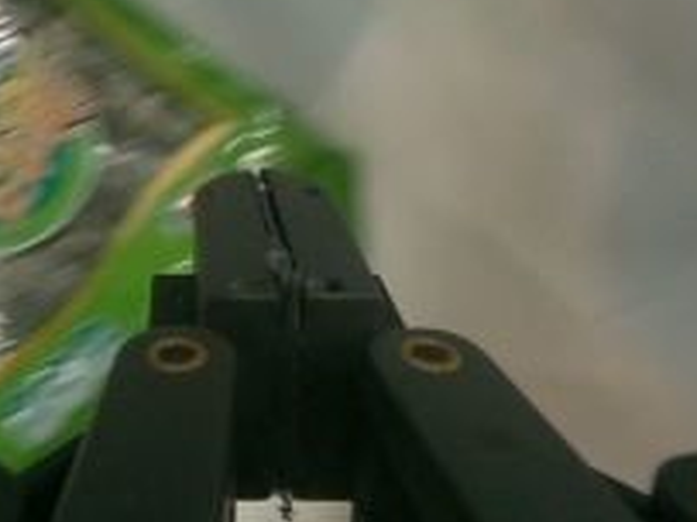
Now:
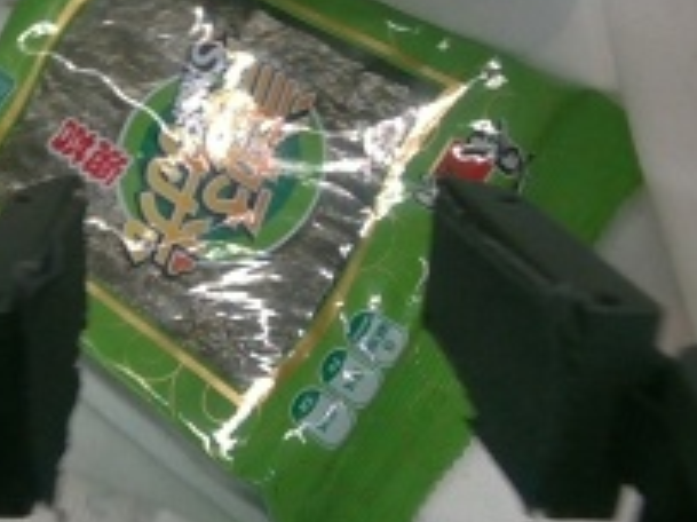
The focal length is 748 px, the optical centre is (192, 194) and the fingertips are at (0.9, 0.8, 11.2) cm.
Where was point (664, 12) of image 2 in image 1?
[400, 96]
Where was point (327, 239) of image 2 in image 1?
[78, 248]
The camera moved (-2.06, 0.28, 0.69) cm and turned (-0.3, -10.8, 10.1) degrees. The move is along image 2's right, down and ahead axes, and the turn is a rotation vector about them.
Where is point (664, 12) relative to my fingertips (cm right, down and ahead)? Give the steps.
Match in image 1: (400, 96)
Lens distortion: small
With the camera's turn undone = (400, 96) rotated by (0.3, 10.8, -10.1) degrees = (539, 34)
Disparity in x = 539 - 664 = -125 px
Pixels from centre = 539 - 192 = 347 px
Depth = (focal length * move right - pixels from centre * move ahead) / disparity = (748 * (-2.06) - 347 * 0.69) / (-125) = (-1540.88 - 239.43) / (-125) = -1780.31 / (-125) = 14.2 cm
Right of the camera = (x - centre x) * depth / focal length = (664 - 192) * 14.2 / 748 = 9.0 cm
Down from the camera = (y - centre y) * depth / focal length = (12 - 194) * 14.2 / 748 = -3.5 cm
From the fingertips = (right, down, depth) - fingertips = (9.0, -3.5, 14.2) - (0.9, 0.8, 11.2) = (8.1, -4.3, 3.0) cm
Between the fingers? no
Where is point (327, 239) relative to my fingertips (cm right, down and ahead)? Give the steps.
Match in image 1: (78, 248)
Lens distortion: small
With the camera's turn undone = (78, 248) rotated by (0.3, 10.8, -10.1) degrees = (230, 250)
Disparity in x = 230 - 327 = -97 px
Pixels from centre = 230 - 192 = 38 px
Depth = (focal length * move right - pixels from centre * move ahead) / disparity = (748 * (-2.06) - 38 * 0.69) / (-97) = (-1540.88 - 26.22) / (-97) = -1567.1 / (-97) = 16.2 cm
Right of the camera = (x - centre x) * depth / focal length = (327 - 192) * 16.2 / 748 = 2.9 cm
Down from the camera = (y - centre y) * depth / focal length = (239 - 194) * 16.2 / 748 = 1.0 cm
From the fingertips = (right, down, depth) - fingertips = (2.9, 1.0, 16.2) - (0.9, 0.8, 11.2) = (2.0, 0.2, 5.0) cm
Between the fingers? no
